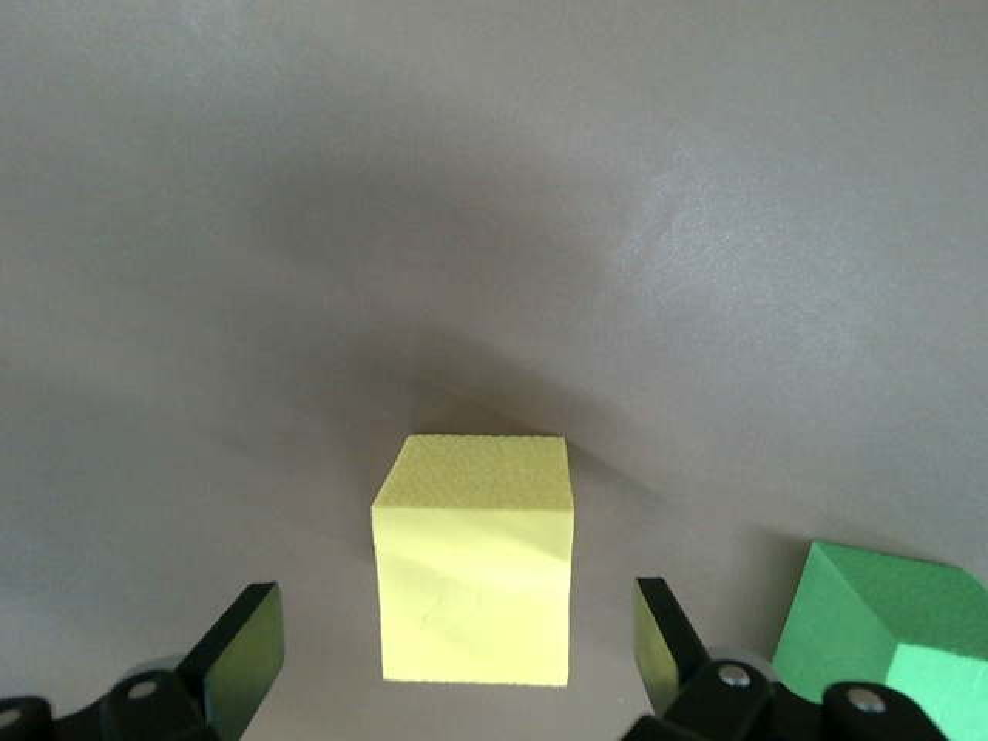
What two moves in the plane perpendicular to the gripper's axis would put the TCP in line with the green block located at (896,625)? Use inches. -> Move 5.5 in to the right and 1.0 in down.
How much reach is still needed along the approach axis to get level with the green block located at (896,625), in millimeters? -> Close to 22 mm.
